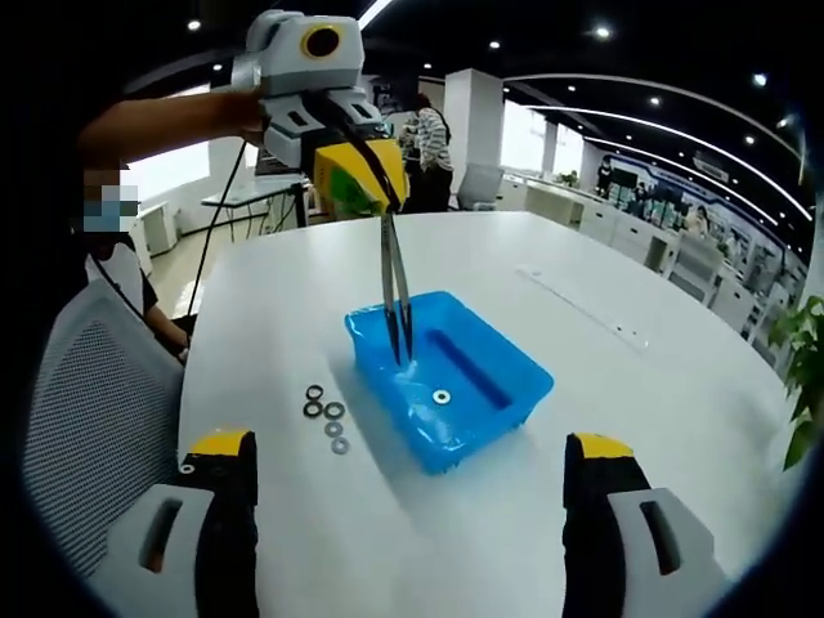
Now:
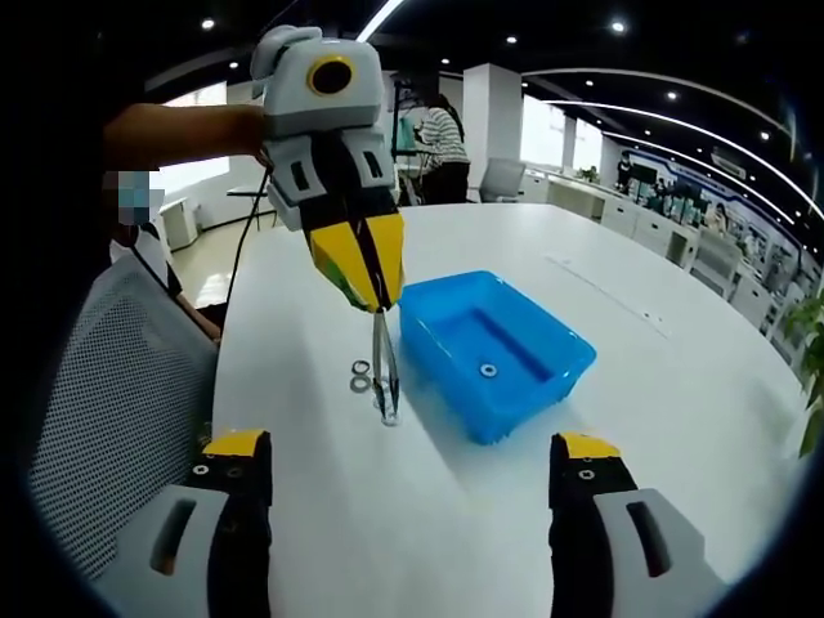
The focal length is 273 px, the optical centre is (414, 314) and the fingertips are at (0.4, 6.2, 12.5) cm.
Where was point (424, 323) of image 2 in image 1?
[377, 348]
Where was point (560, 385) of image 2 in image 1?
[515, 414]
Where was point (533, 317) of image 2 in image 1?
[490, 341]
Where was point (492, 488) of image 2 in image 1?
[440, 518]
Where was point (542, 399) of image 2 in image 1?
[496, 428]
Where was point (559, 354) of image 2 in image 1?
[517, 380]
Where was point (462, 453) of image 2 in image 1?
[411, 483]
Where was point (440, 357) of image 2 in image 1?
[391, 384]
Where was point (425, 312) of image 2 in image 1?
[379, 335]
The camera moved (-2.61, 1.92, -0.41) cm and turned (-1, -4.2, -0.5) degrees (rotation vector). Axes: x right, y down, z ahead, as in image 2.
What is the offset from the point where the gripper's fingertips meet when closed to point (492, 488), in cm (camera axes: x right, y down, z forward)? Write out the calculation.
Match in image 1: (440, 518)
Lens distortion: too large to triangulate
Depth by eye ≈ 15.5 cm
Right of the camera ≈ 5.4 cm
Down from the camera ≈ 12.1 cm
From the fingertips = (right, down, depth) - fingertips = (5.4, 12.1, 15.5) - (0.4, 6.2, 12.5) = (5.0, 5.9, 3.0) cm
Between the fingers? no
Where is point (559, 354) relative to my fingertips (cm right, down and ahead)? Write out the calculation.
Match in image 1: (517, 380)
Lens distortion: noticeable, but triangulation still works here
Without the rotation = (517, 380) rotated by (1, 4.2, 0.5) degrees = (539, 378)
Shift in y = 378 - 354 = 24 px
Pixels from centre = 378 - 314 = 64 px
Depth = (focal length * move down - pixels from centre * move ahead) / shift = (273 * 1.92 - 64 * (-0.41)) / 24 = (524.16 - (-26.24)) / 24 = 550.4 / 24 = 22.9 cm
Right of the camera ≈ 13.7 cm
Down from the camera ≈ 3.8 cm
From the fingertips = (right, down, depth) - fingertips = (13.7, 3.8, 22.9) - (0.4, 6.2, 12.5) = (13.3, -2.4, 10.4) cm
Between the fingers? no
